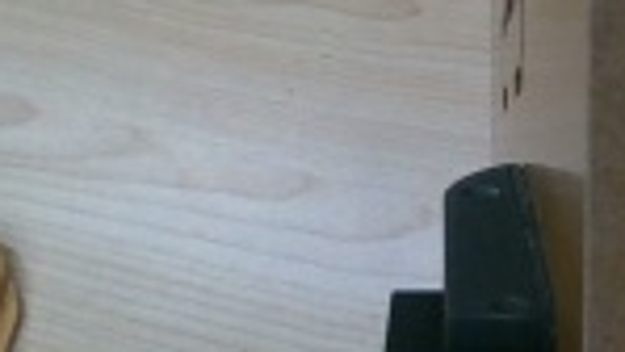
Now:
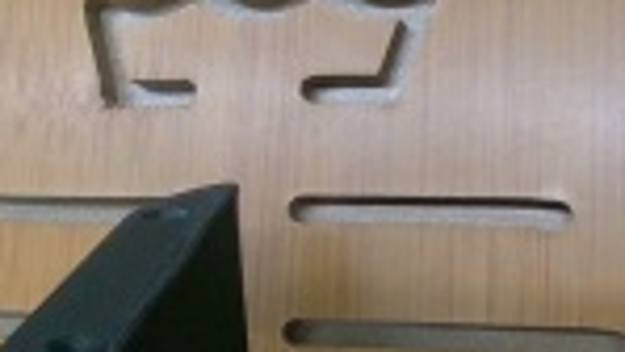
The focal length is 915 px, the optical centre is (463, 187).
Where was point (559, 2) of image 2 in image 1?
out of view
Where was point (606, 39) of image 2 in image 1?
out of view
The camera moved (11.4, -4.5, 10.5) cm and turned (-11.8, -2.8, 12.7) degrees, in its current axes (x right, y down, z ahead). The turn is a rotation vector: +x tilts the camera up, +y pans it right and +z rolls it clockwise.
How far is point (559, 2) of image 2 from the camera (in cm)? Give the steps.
In image 1: out of view, so can't triangulate
Estimated depth: about 11.5 cm
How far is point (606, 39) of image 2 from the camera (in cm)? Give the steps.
In image 1: out of view, so can't triangulate
Estimated depth: about 11.4 cm
